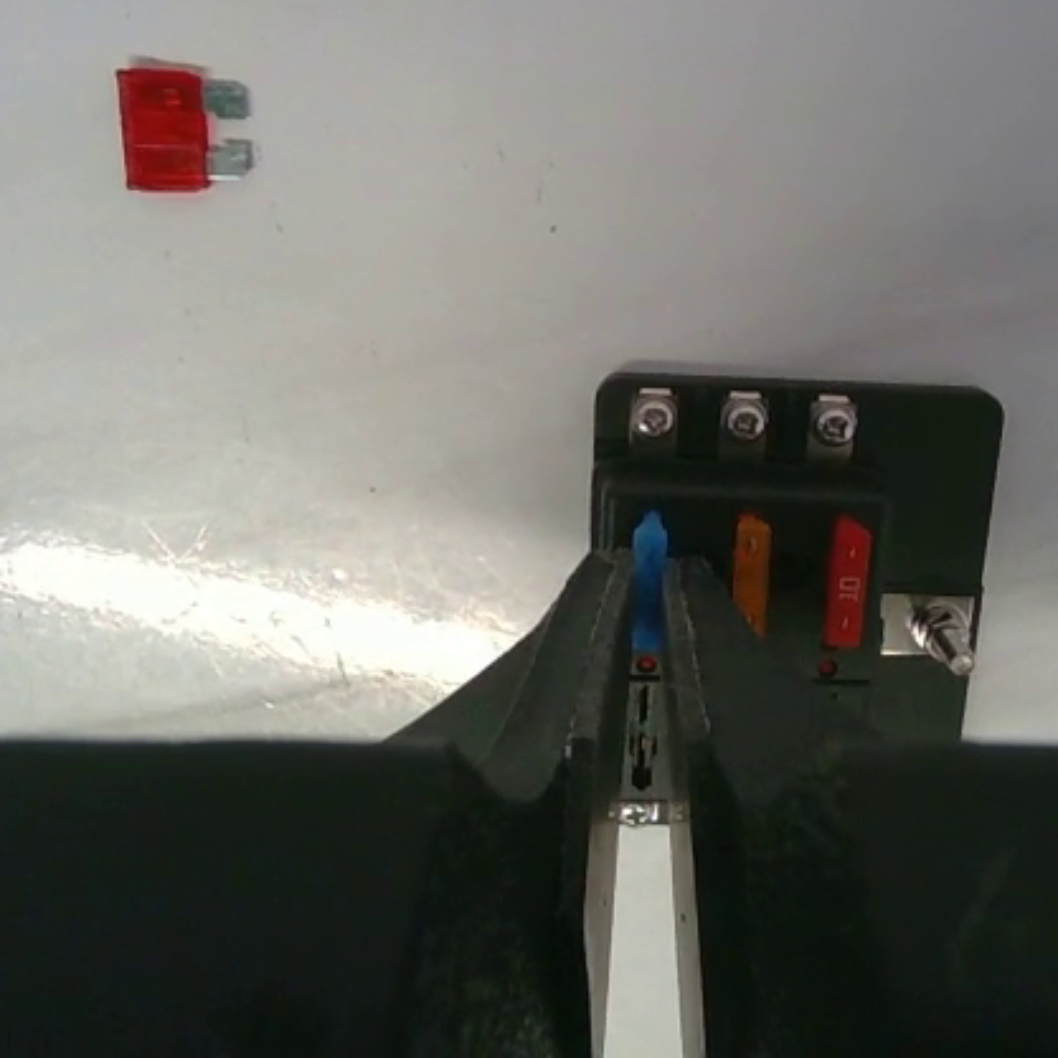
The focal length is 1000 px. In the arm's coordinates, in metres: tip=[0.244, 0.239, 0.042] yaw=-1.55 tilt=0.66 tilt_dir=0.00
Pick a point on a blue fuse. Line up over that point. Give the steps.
Blue fuse: pixel (648, 536)
Where the gripper would land: (630, 522)
Offset right in the image ≈ 0.003 m
Offset up in the image ≈ 0.007 m
Image right, in the arm's axes = (cos(yaw), sin(yaw)) = (cos(-1.55), sin(-1.55)) = (0.021, -1.000)
Image up, in the arm's axes = (-sin(yaw), cos(yaw)) = (1.000, 0.021)
Move = offset right × image right + offset up × image up = 0.003 × (0.021, -1.000) + 0.007 × (1.000, 0.021) = (0.007, -0.003) m
Target = tip + move = (0.244, 0.239) + (0.007, -0.003) = (0.251, 0.236) m
Distance to move = √(0.007² + (-0.003)²) = 0.008 m
Lined up before the move (within 0.02 m)? 0.008 < 0.02, so yes
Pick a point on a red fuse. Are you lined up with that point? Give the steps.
Red fuse: pixel (851, 539)
Where the gripper would land: (630, 522)
Offset right in the image ≈ 0.034 m
Offset up in the image ≈ 0.004 m
Image right, in the arm's axes = (cos(yaw), sin(yaw)) = (cos(-1.55), sin(-1.55)) = (0.021, -1.000)
Image up, in the arm's axes = (-sin(yaw), cos(yaw)) = (1.000, 0.021)
Move = offset right × image right + offset up × image up = 0.034 × (0.021, -1.000) + 0.004 × (1.000, 0.021) = (0.005, -0.034) m
Target = tip + move = (0.244, 0.239) + (0.005, -0.034) = (0.249, 0.205) m
Distance to move = √(0.005² + (-0.034)²) = 0.034 m
Lined up (within 0.02 m)? 0.034 ≥ 0.02, so no
